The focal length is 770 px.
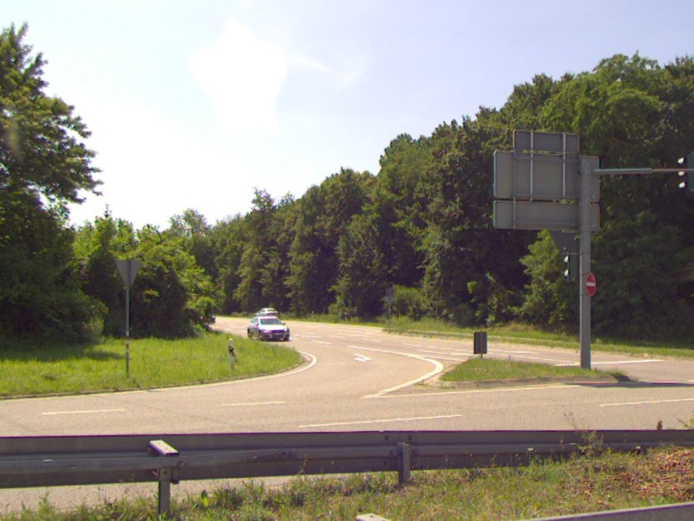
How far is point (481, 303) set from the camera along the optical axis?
202 feet

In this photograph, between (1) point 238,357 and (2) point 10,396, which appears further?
(1) point 238,357

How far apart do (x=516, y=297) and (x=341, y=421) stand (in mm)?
53390

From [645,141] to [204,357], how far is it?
38.1 metres

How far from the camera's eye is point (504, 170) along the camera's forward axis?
68.8ft

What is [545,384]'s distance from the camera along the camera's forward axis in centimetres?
1674

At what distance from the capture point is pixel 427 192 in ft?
242

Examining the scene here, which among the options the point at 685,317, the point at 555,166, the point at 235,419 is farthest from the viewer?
the point at 685,317

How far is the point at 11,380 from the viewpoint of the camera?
52.2 ft

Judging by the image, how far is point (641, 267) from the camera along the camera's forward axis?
4890 centimetres

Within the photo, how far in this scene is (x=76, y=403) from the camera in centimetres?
1307

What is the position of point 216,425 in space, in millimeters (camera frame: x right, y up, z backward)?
(-1724, -2109, -10105)

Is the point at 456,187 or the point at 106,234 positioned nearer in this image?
the point at 106,234

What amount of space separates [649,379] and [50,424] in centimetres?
1349

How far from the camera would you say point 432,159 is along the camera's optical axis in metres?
69.3

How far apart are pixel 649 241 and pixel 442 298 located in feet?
85.6

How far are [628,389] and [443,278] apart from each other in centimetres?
5269

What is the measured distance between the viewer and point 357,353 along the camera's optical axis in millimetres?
31462

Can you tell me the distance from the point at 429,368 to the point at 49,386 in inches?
423

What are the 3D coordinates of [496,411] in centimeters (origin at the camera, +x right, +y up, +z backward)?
(229, -222, -1172)

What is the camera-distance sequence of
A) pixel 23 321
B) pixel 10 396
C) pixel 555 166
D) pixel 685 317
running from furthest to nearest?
pixel 685 317, pixel 23 321, pixel 555 166, pixel 10 396

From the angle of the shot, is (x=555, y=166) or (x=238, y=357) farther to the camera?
(x=238, y=357)

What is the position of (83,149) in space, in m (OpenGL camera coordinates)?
(-9.22, 3.74, -27.00)
